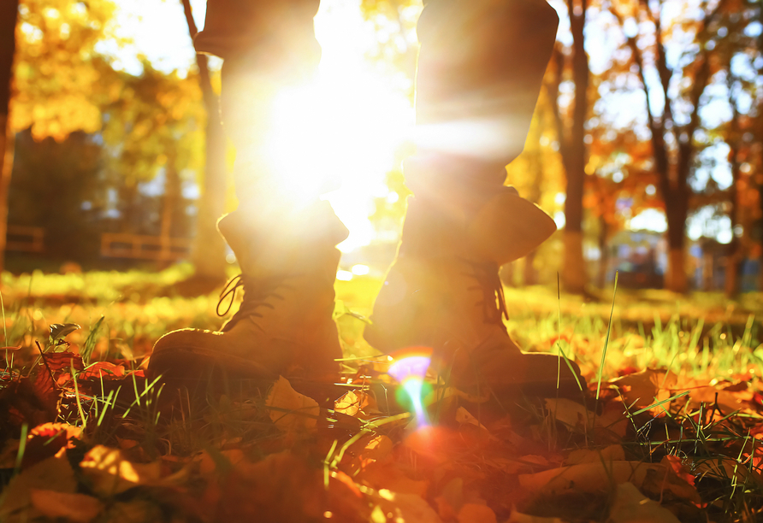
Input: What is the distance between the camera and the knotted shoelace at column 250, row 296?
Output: About 680 millimetres.
